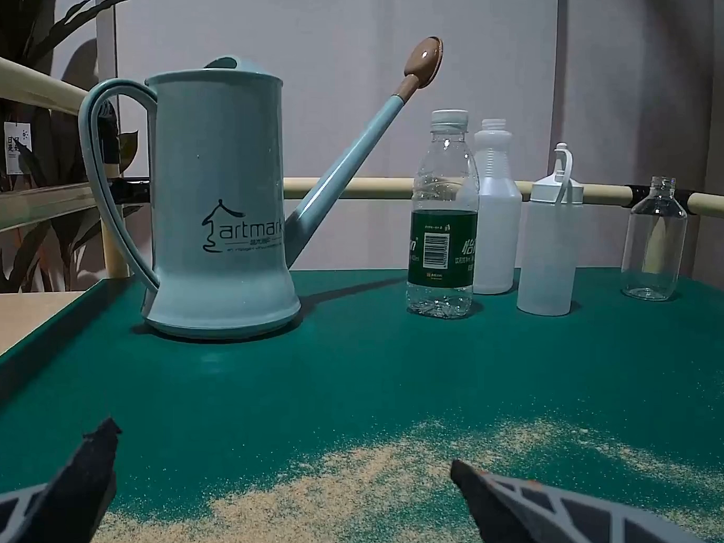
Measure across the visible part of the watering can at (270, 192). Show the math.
True span ≈ 19.9 cm
Opposite edges: (259, 68), (283, 325)
Apparent span = √((283 - 259)² + (325 - 68)²) = 258 px
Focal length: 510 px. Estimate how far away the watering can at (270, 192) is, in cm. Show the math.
Distance = focal length × true span / apparent span = 510 × 19.9 / 258 = 39.3 cm
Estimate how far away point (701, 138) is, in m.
1.68
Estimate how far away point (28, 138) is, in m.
1.21
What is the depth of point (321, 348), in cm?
39.8
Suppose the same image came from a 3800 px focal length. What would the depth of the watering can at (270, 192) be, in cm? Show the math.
Distance = focal length × true span / apparent span = 3800 × 19.9 / 258 = 293.1 cm
